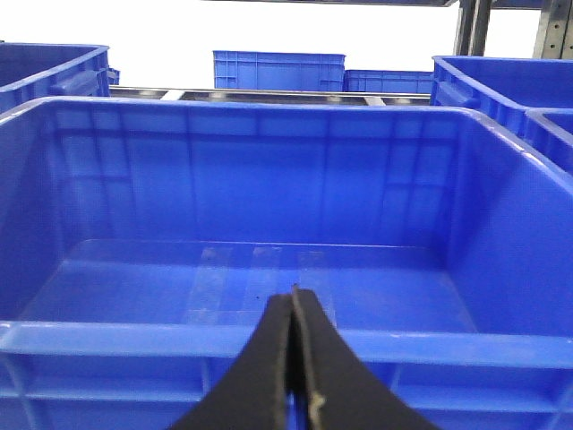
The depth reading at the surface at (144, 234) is 0.481 m.
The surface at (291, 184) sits 0.448 m from the camera.
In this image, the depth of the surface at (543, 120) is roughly 0.395 m.
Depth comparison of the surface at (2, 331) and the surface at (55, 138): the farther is the surface at (55, 138).
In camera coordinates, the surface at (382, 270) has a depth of 0.440 m.
